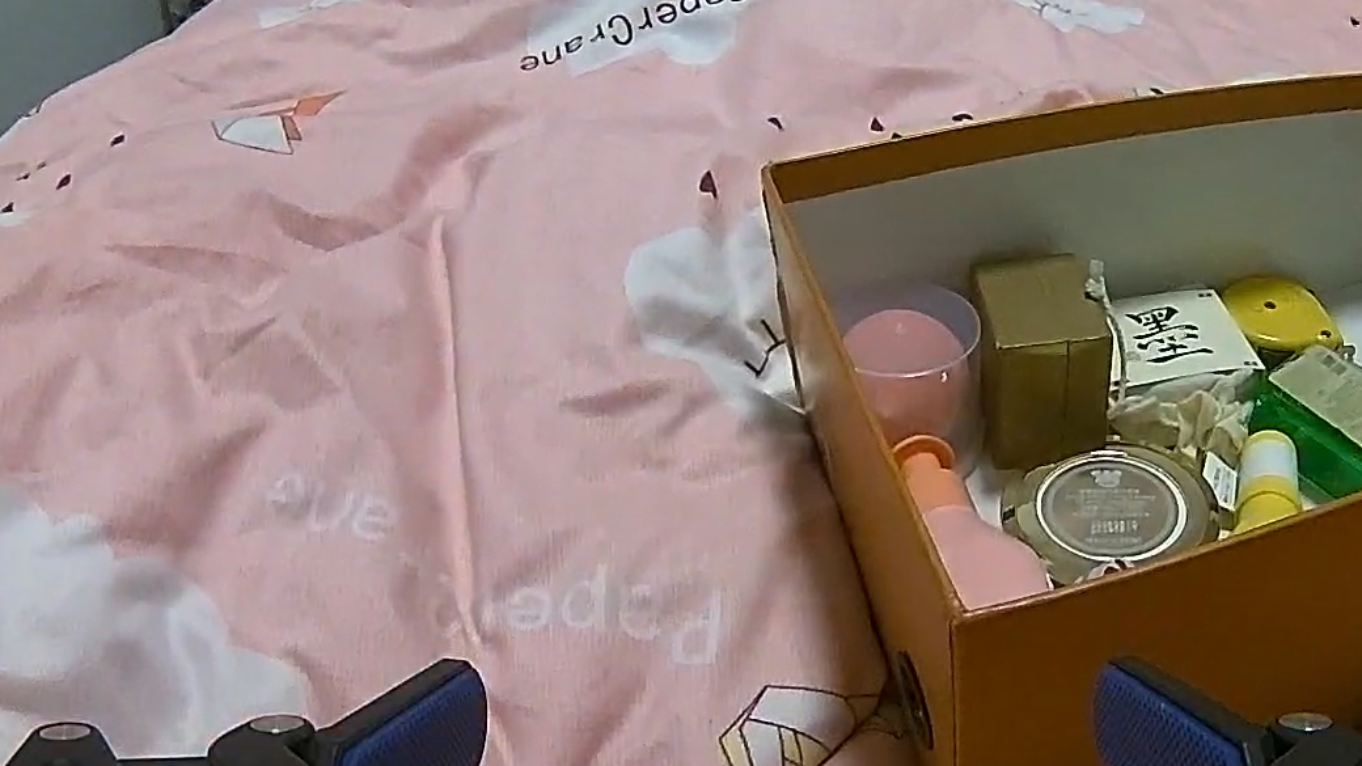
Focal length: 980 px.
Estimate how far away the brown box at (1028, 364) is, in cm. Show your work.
Real size ≈ 4.8 cm
Endpoints: (981, 368), (1112, 357)
Size in the image = √((1112 − 981)² + (368 − 357)²) = 131 px
Depth = focal length × real size ÷ size in the image = 980 × 4.8 ÷ 131 = 35.9 cm
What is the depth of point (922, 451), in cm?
33.7
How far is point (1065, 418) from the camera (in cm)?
34.8
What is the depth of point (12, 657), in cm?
19.2
